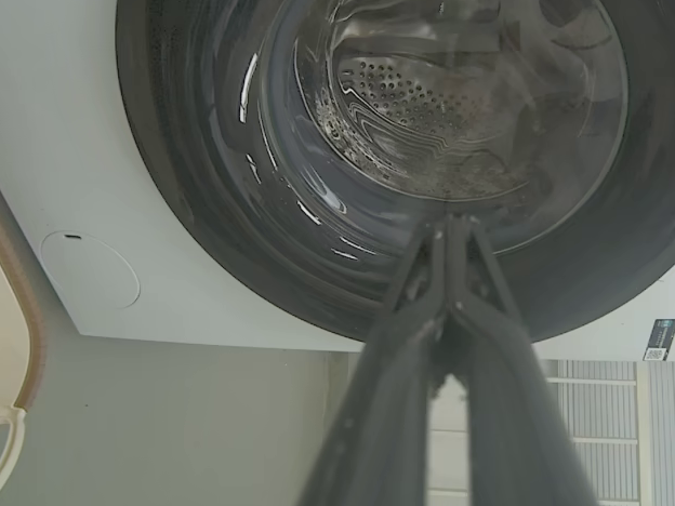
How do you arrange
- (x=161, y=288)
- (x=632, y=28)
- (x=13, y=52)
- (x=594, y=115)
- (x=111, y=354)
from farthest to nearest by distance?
(x=111, y=354)
(x=161, y=288)
(x=13, y=52)
(x=594, y=115)
(x=632, y=28)

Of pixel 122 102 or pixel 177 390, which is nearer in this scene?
pixel 122 102

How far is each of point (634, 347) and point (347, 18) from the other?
451mm

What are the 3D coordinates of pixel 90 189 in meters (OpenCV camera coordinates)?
(-0.237, -0.064, 0.575)

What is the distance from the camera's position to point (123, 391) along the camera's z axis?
872 mm

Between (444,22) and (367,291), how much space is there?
0.855ft

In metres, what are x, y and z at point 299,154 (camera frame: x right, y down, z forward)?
(-0.036, -0.094, 0.516)

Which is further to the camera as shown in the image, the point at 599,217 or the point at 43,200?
the point at 43,200

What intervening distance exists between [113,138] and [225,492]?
0.875 metres

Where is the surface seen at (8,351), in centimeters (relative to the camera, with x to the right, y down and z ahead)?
(-26.7, 8.0, 50.6)

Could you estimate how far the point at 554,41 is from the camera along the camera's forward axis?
0.402 m

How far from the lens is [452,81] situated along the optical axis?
0.464m

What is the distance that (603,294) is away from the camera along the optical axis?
0.453 m

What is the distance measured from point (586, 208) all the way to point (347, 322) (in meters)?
0.257

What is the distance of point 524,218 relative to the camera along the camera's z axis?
0.487 m

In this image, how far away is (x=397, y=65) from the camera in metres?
0.472

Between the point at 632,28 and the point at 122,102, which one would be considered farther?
the point at 122,102

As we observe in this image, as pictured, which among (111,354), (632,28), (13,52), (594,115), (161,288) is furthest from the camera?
(111,354)

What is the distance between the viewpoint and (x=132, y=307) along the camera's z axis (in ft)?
2.204

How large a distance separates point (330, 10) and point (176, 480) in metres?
0.859

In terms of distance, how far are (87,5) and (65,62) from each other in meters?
0.059

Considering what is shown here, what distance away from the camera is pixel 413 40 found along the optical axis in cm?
45.4

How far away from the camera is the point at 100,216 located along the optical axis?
594 millimetres
